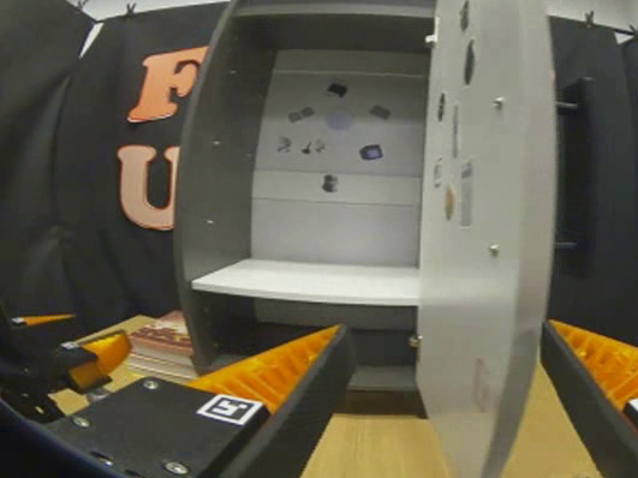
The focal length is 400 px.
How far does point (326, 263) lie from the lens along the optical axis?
2.944 ft

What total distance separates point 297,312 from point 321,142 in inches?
19.34

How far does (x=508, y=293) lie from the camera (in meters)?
0.161

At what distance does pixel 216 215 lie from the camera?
2.363 ft

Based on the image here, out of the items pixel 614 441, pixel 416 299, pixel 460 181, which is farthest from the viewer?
pixel 416 299

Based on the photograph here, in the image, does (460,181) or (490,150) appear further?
(460,181)

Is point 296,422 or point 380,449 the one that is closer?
point 296,422

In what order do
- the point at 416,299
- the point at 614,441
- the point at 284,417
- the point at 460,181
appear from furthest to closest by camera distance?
the point at 416,299, the point at 460,181, the point at 284,417, the point at 614,441

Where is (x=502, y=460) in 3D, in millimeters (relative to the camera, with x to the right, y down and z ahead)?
(96, 165, 184)

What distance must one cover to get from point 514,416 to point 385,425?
56.5cm

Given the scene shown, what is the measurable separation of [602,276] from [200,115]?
116.8 centimetres

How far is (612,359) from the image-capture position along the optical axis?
0.309 ft

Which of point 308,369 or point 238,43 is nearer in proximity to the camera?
point 308,369

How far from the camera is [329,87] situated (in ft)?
2.876

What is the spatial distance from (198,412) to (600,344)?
0.432 ft

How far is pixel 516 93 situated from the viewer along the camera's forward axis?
15.0 centimetres

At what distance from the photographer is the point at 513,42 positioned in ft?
0.494

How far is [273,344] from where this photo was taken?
84.9 centimetres

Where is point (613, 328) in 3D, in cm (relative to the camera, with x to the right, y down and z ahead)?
(89.3, 37.6, 93.0)

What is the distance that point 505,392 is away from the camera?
0.165 metres

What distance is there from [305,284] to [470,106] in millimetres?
491

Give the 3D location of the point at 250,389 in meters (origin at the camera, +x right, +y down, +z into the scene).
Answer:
(-0.025, 0.053, 0.112)

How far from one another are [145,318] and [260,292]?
762mm
